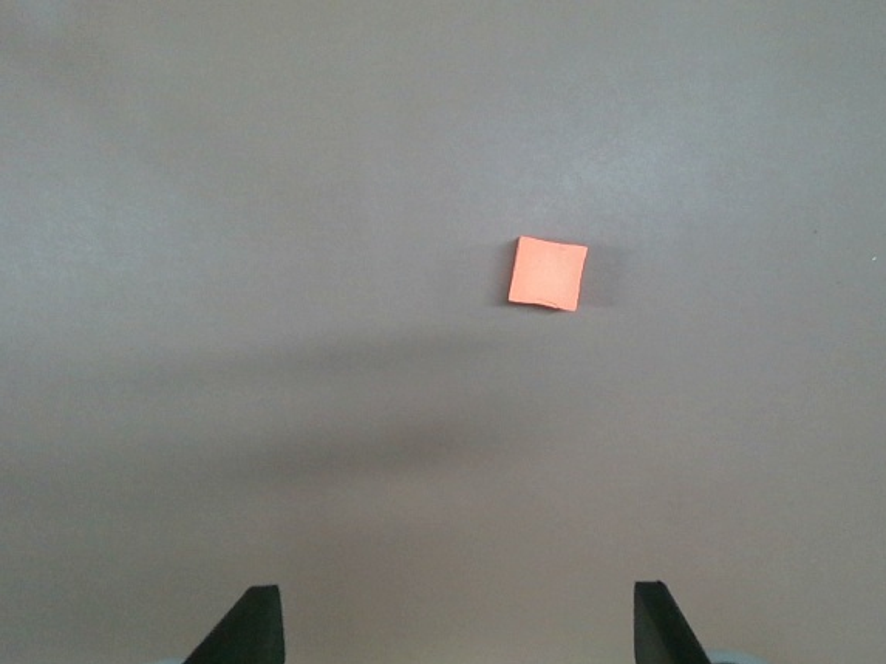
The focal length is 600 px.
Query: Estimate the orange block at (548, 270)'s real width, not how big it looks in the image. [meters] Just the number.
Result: 0.065
